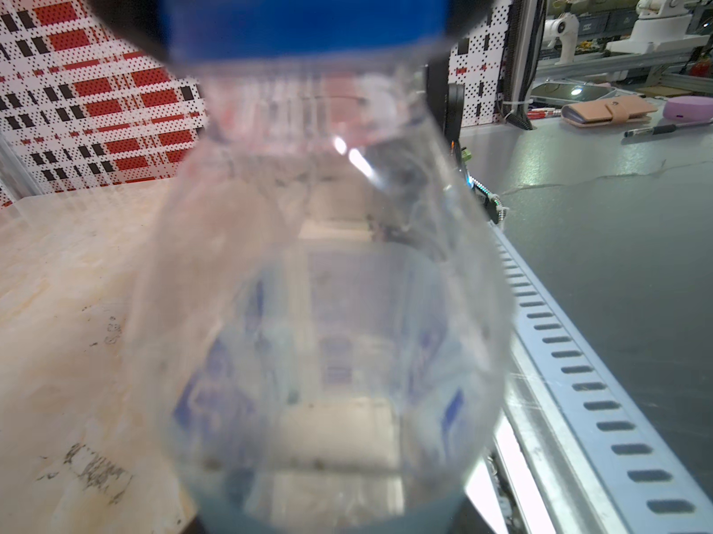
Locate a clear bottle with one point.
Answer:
(321, 300)

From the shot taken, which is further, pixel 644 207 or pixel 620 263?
pixel 644 207

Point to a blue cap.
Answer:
[307, 27]

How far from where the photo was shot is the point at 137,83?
0.52 meters

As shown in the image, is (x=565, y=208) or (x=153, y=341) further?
(x=565, y=208)

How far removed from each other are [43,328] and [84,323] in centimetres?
4.4

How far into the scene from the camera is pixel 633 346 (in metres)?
0.20

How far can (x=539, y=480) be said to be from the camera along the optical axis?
15.2 centimetres

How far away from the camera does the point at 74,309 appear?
0.29 m

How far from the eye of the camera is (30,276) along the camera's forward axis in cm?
34.6

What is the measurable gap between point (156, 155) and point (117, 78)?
13.3 cm

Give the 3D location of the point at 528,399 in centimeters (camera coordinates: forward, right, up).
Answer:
(18.2, 9.9, -7.2)

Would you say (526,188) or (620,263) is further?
(526,188)

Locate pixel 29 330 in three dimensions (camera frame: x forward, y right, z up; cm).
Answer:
(26.9, -31.7, -5.7)

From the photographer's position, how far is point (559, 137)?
0.52 m

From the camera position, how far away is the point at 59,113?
21.44 inches

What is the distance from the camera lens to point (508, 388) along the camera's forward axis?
0.621 ft

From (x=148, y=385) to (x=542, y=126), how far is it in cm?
68.8

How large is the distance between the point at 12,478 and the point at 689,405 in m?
0.39
